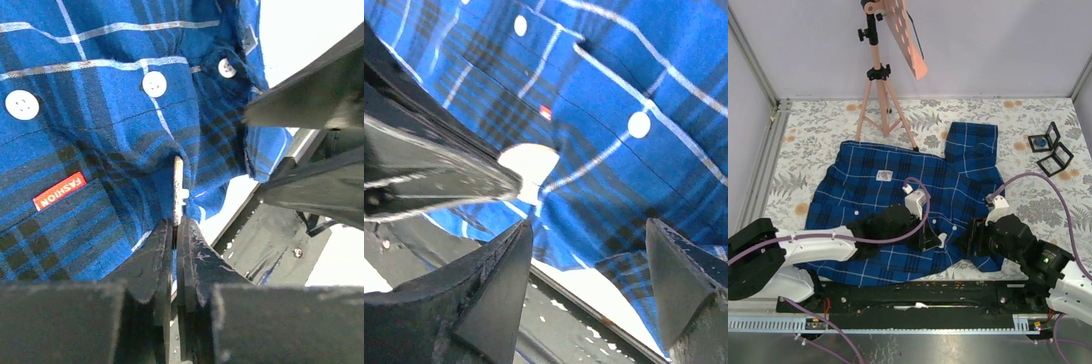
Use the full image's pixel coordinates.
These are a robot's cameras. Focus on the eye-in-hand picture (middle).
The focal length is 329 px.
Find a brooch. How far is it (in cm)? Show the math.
Pixel: (527, 163)
Endpoints: (498, 159), (545, 178)
Size in the image = √((545 − 498)² + (178 − 159)²) = 51 px
Physical size ≈ 2.7 cm
Depth = focal length × physical size ÷ size in the image = 329 × 2.7 ÷ 51 = 17.4 cm
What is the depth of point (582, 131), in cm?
18.2
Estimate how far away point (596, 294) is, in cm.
24.2
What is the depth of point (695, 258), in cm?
9.5
